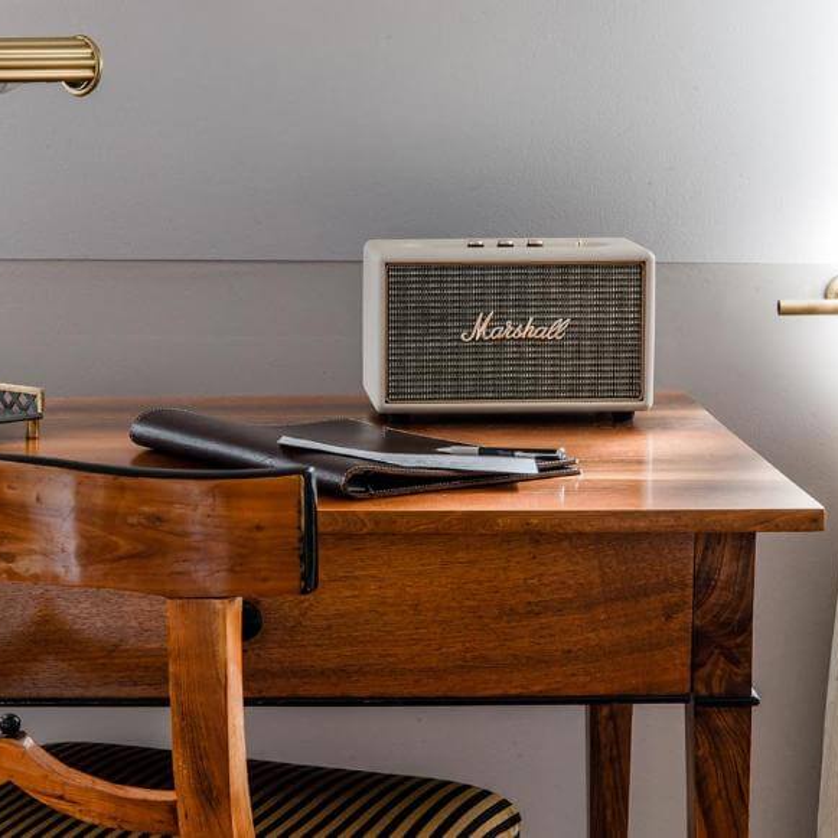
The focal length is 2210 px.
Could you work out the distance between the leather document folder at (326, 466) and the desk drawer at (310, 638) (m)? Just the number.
0.14

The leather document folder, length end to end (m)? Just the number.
0.37

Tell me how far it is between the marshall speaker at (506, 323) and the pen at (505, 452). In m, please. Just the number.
0.23

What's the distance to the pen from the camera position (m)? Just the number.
1.84

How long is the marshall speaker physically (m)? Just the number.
0.27

